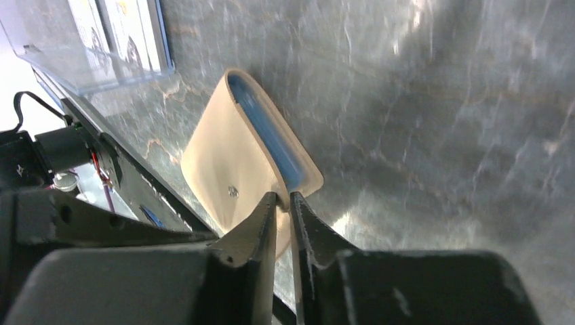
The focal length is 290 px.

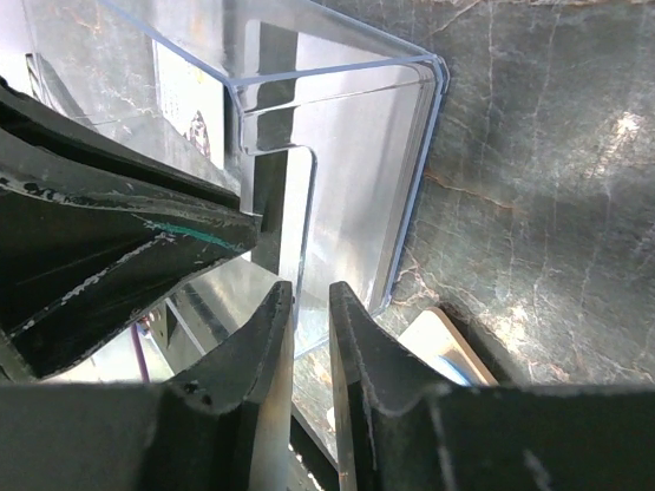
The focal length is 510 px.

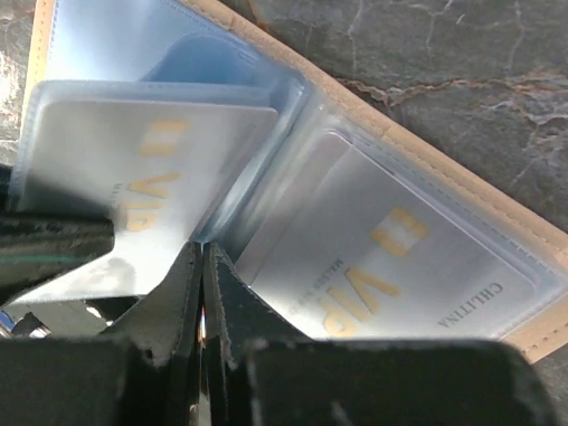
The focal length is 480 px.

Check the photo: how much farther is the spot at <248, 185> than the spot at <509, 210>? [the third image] 21mm, approximately.
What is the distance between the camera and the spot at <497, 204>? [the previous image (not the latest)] Its depth is about 132mm.
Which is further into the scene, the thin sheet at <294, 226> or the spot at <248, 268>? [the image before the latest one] The spot at <248, 268> is further.
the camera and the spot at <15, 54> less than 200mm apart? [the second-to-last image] Nope
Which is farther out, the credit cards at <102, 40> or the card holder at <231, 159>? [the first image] The credit cards is farther.
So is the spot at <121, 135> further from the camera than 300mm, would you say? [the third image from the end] Yep
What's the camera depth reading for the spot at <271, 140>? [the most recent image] I'd say 120mm.
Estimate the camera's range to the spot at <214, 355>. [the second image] Looks like 92mm.
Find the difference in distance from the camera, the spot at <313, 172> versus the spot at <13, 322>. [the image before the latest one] Around 38mm, I think.
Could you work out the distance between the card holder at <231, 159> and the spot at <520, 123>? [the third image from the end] That's roughly 130mm.
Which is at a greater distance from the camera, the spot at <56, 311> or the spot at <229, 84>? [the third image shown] the spot at <56, 311>
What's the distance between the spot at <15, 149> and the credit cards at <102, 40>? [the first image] approx 227mm
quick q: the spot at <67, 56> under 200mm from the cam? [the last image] Yep
